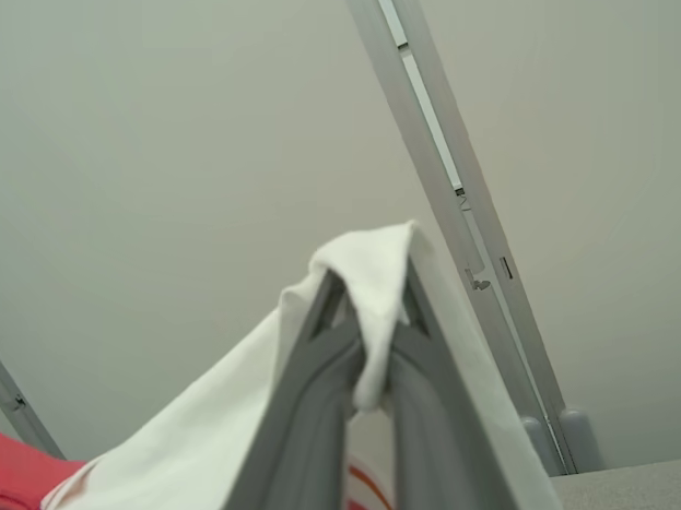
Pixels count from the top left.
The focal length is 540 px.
How far back from the lens is the point at column 679, row 193?

The point at column 679, row 193 is at a depth of 63.8 cm.

How far back from the lens is the point at column 394, row 119?

The point at column 394, row 119 is at a depth of 69.9 cm.

How far back from the lens is the point at column 68, row 157?

The point at column 68, row 157 is at a depth of 86.0 cm.

